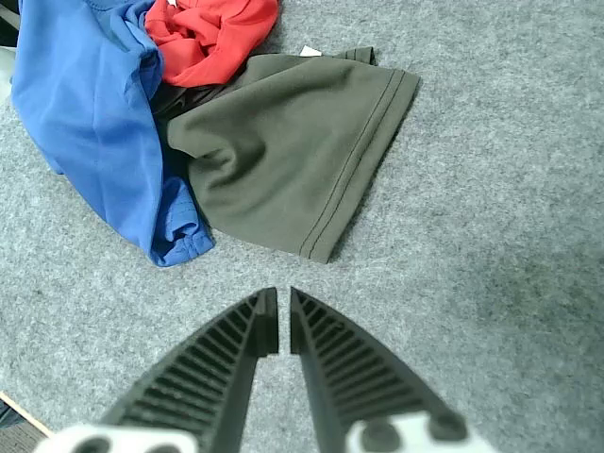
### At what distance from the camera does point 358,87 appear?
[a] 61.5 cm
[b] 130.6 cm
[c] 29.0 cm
[c]

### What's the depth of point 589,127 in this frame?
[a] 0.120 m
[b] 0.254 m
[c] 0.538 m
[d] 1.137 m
[b]

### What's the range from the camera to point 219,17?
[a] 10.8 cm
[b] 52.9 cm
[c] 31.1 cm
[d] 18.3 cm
[c]

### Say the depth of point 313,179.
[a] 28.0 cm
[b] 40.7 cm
[a]

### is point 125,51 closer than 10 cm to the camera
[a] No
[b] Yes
[a]

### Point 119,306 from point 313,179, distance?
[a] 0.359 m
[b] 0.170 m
[b]

